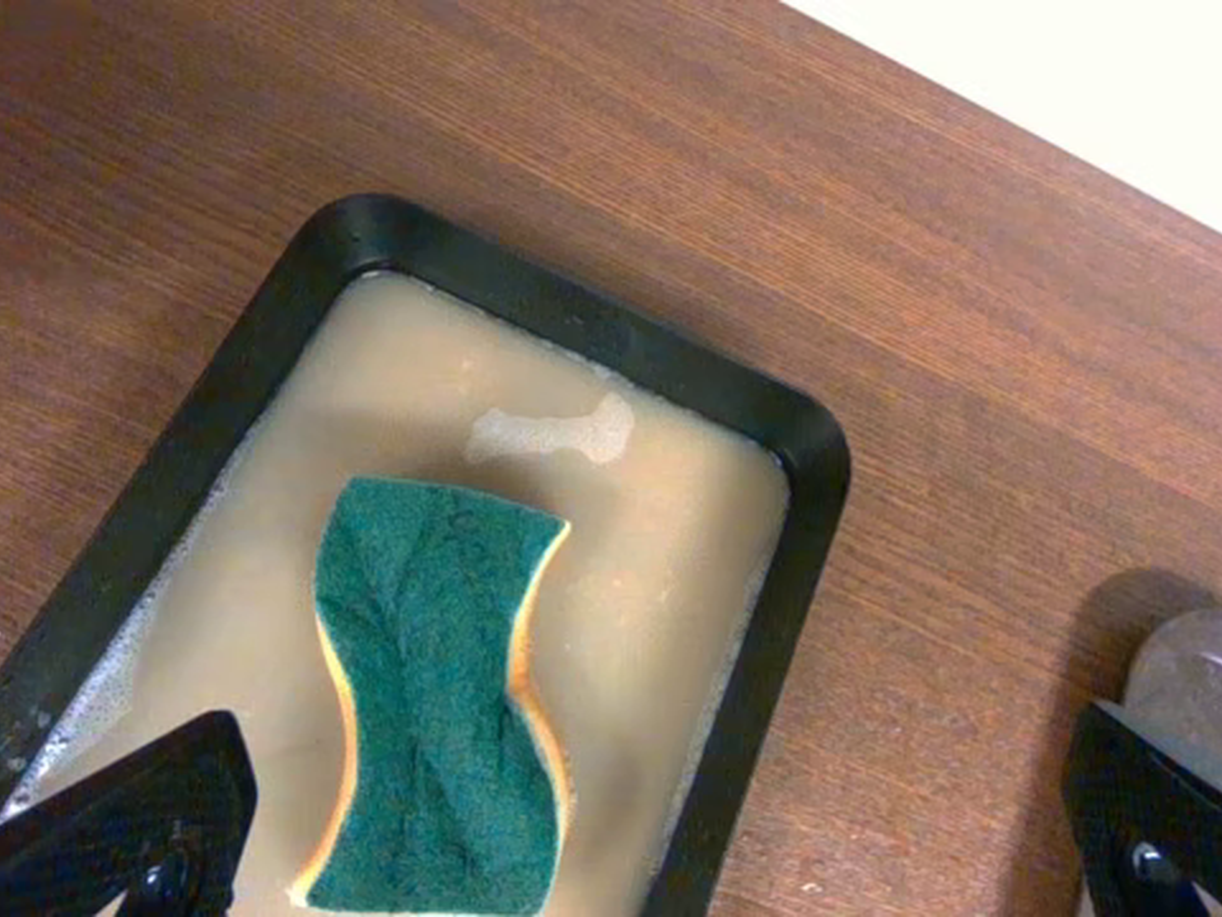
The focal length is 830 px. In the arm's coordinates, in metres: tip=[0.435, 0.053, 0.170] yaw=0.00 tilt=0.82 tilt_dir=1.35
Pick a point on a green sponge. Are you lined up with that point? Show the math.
Green sponge: at (439, 689)
Where the gripper would land if lowered vertically: (540, 750)
Error right in the picture ≈ -0.029 m
Error up in the picture ≈ 0.016 m
Picture right, in the arm's axes = (cos(yaw), sin(yaw)) = (cos(0.00), sin(0.00)) = (1.000, 0.000)
Picture up, in the arm's axes = (-sin(yaw), cos(yaw)) = (0.000, 1.000)
Move = error right × picture right + error up × picture up = -0.029 × (1.000, 0.000) + 0.016 × (0.000, 1.000) = (-0.029, 0.016) m
Target = tip + move = (0.435, 0.053) + (-0.029, 0.016) = (0.406, 0.069) m
Distance to move = √((-0.029)² + 0.016²) = 0.033 m
Lined up (within 0.02 m)? 0.033 ≥ 0.02, so no
